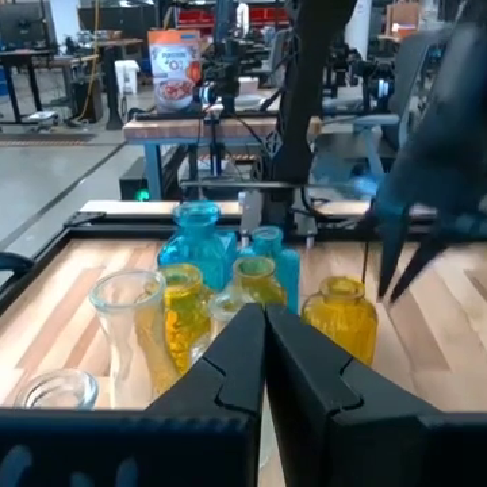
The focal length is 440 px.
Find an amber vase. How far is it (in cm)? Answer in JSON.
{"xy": [340, 313], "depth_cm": 33.9}
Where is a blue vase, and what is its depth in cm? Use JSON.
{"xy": [199, 244], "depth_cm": 42.4}
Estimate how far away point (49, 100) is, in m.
5.934
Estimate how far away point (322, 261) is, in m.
0.679
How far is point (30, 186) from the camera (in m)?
3.823
